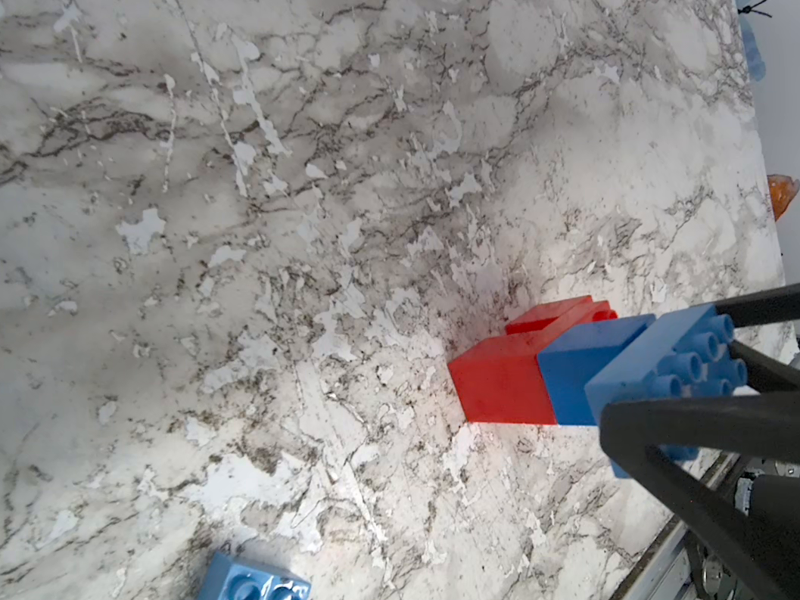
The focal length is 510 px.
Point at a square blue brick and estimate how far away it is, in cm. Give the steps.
Location: (677, 362)
Opposite edges: (591, 377), (728, 347)
Span in the image = sqrt((728 - 591)**2 + (377 - 347)**2) = 140 px
Actual span ~ 4.1 cm
Depth = focal length * actual span / span in the image = 510 * 4.1 / 140 = 14.9 cm
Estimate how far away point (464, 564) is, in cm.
26.2
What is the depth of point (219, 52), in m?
0.195
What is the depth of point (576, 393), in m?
0.200
